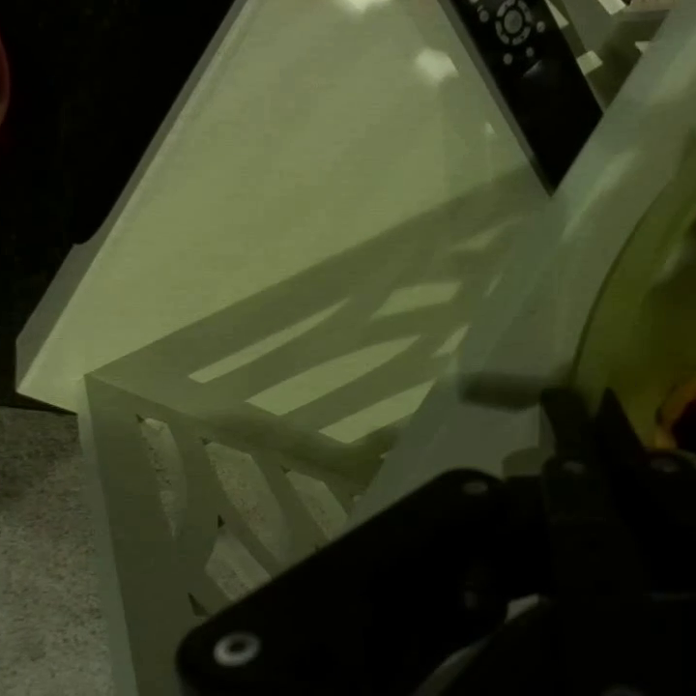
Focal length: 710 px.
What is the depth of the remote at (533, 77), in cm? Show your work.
Real span ≈ 5.4 cm
Edges: (500, 95), (574, 57)
Apparent span = √((574 - 500)² + (95 - 57)²) = 83 px
Depth = focal length × real span / apparent span = 710 × 5.4 / 83 = 46.2 cm
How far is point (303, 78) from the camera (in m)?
0.423
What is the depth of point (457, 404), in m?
0.170
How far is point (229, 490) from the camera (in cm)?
39.9
